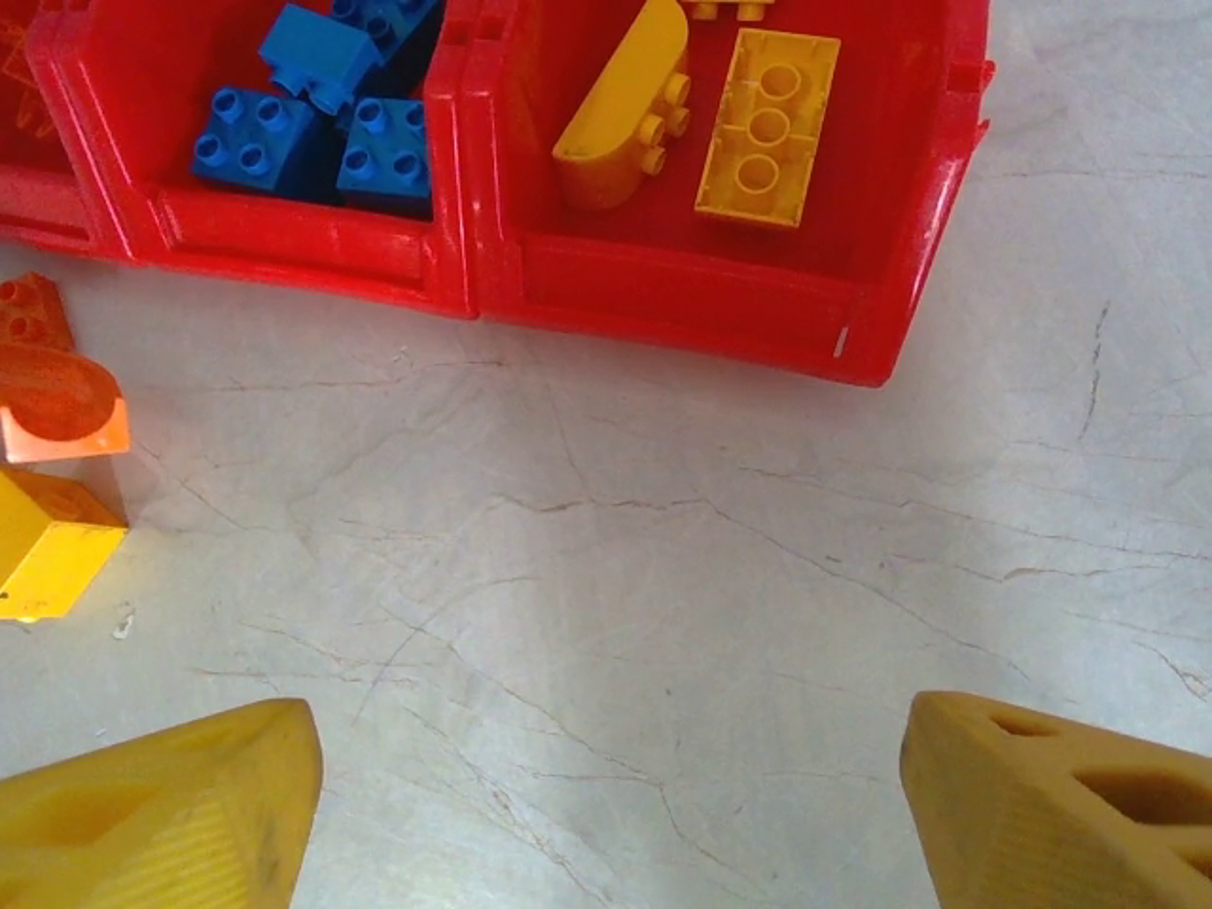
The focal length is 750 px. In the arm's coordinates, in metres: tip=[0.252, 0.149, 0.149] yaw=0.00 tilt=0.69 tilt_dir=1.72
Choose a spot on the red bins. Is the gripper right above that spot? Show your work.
Red bins: at (663, 285)
Going straight down, the gripper lands at: (666, 672)
Offset right in the image ≈ 0.005 m
Offset up in the image ≈ 0.105 m
Image right, in the arm's axes = (cos(yaw), sin(yaw)) = (cos(0.00), sin(0.00)) = (1.000, 0.000)
Image up, in the arm's axes = (-sin(yaw), cos(yaw)) = (0.000, 1.000)
Move = offset right * image right + offset up * image up = 0.005 * (1.000, 0.000) + 0.105 * (0.000, 1.000) = (0.005, 0.105) m
Target = tip + move = (0.252, 0.149) + (0.005, 0.105) = (0.257, 0.254) m
Distance to move = sqrt(0.005^2 + 0.105^2) = 0.105 m
Lined up (within 0.02 m)? 0.105 >= 0.02, so no
